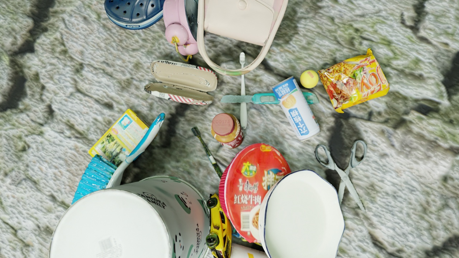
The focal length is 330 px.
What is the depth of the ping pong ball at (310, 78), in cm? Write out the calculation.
Edge pixels: (299, 79), (319, 79)
True size across the view ~ 4.2 cm
Size in pixels = 319 - 299 = 20 px
Depth = focal length * true size / size in pixels = 330 * 4.2 / 20 = 69.3 cm
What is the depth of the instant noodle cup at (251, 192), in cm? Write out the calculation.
Edge pixels: (273, 146), (237, 231)
True size across the view ~ 18.5 cm
Size in pixels = sqrt((273 - 237)**2 + (231 - 146)**2) = 92 px
Depth = focal length * true size / size in pixels = 330 * 18.5 / 92 = 66.4 cm
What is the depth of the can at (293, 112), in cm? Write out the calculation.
Edge pixels: (282, 80), (312, 136)
True size across the view ~ 13.7 cm
Size in pixels = sqrt((312 - 282)**2 + (136 - 80)**2) = 64 px
Depth = focal length * true size / size in pixels = 330 * 13.7 / 64 = 70.6 cm
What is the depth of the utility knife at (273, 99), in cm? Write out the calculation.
Edge pixels: (221, 98), (317, 97)
True size across the view ~ 21.7 cm
Size in pixels = sqrt((317 - 221)**2 + (98 - 97)**2) = 96 px
Depth = focal length * true size / size in pixels = 330 * 21.7 / 96 = 74.6 cm
